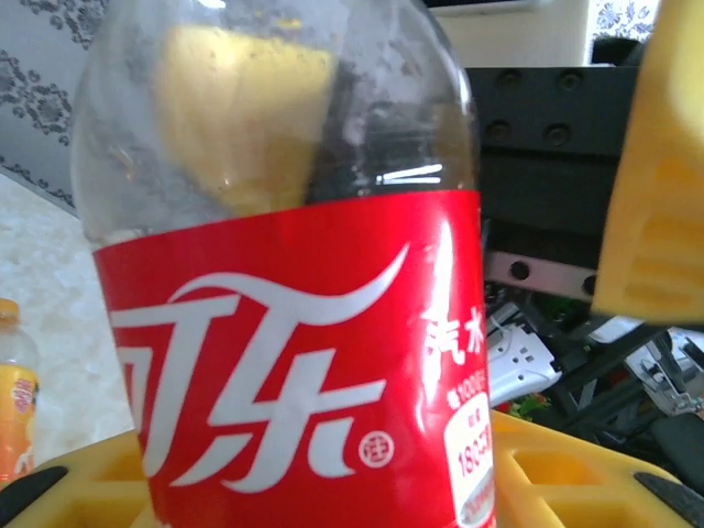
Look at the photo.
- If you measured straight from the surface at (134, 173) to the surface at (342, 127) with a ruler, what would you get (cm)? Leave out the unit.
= 2.7
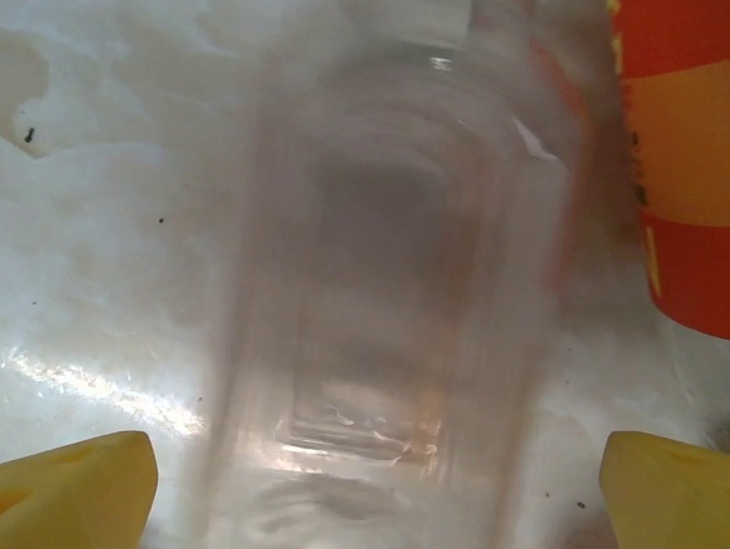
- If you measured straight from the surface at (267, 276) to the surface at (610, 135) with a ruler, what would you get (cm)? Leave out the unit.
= 9.8
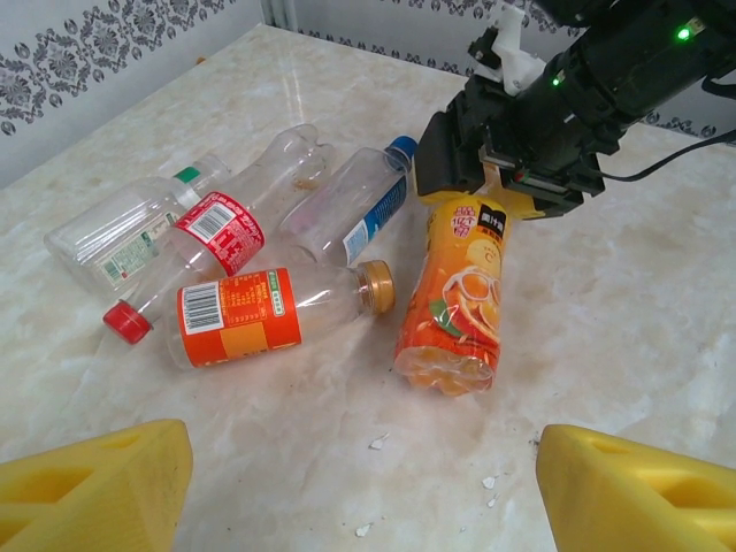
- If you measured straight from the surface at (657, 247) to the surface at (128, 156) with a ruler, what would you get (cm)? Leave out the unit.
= 53.8
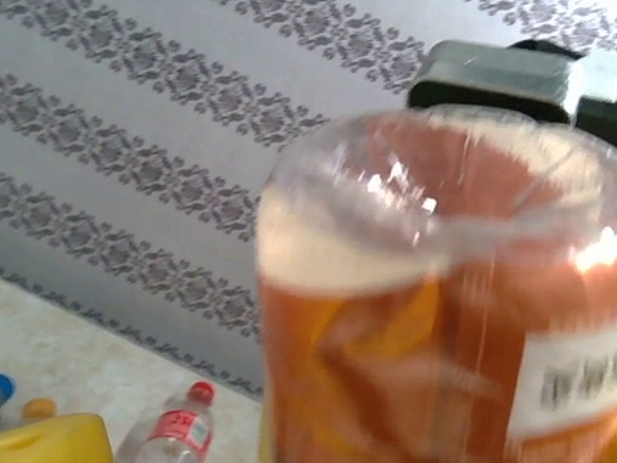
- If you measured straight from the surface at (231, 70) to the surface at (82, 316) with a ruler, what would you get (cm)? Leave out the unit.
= 42.2
